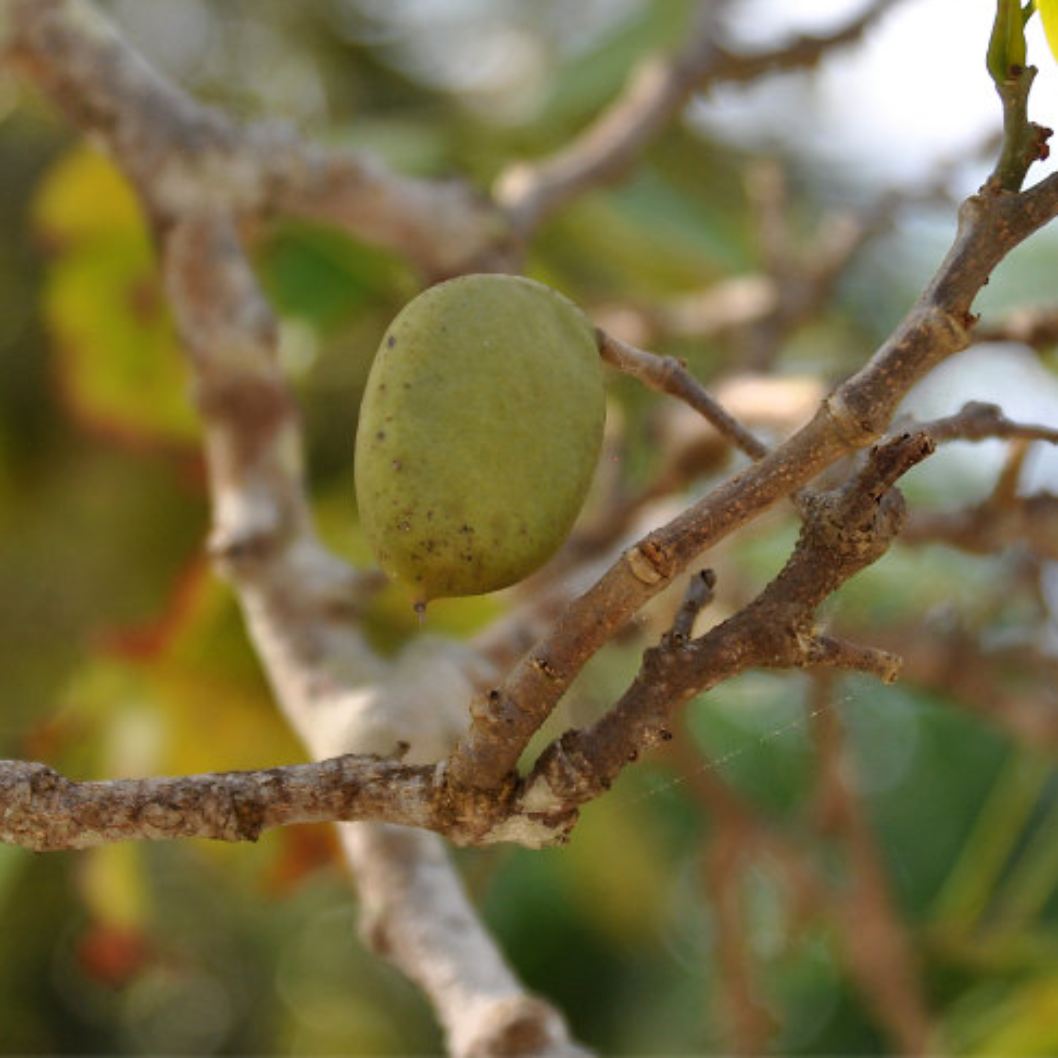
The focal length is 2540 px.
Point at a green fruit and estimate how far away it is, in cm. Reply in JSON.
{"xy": [476, 433], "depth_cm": 24.0}
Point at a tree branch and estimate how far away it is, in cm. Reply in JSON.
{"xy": [859, 396], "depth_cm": 23.6}
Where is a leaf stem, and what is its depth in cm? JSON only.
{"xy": [1013, 44], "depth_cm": 23.9}
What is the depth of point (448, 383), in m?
0.242
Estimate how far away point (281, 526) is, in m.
0.344
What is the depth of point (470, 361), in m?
0.242
